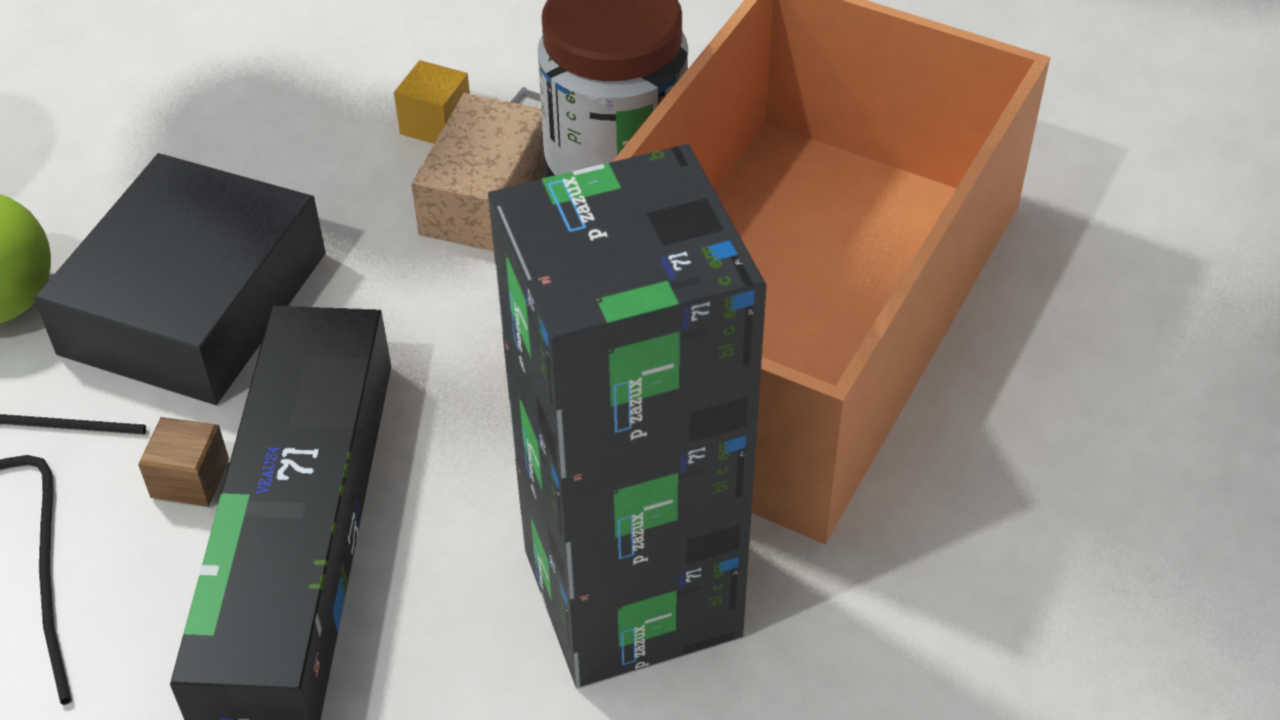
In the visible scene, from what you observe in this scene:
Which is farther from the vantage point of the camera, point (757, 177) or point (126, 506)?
point (757, 177)

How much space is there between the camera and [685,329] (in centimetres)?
51.0

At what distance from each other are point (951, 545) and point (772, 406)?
0.102 m

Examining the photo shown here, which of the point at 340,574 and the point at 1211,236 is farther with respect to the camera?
the point at 1211,236

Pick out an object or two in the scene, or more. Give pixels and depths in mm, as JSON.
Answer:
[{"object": "bin", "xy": [849, 210], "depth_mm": 802}]

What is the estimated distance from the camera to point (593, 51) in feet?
2.340

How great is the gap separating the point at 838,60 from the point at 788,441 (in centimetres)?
22.6

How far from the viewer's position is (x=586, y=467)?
21.36 inches

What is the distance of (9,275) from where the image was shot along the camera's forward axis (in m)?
0.731

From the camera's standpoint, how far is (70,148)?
0.840 metres

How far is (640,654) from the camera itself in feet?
2.086

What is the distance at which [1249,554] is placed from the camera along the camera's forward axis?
676 mm

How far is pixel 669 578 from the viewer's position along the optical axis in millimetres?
605

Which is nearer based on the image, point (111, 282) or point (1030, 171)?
point (111, 282)

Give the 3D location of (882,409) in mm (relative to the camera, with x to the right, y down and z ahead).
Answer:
(97, 20, 686)

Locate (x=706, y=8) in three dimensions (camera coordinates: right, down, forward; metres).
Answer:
(0.035, -0.185, 0.908)

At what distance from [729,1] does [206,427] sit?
1.248ft

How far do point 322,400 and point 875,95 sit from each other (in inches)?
11.61
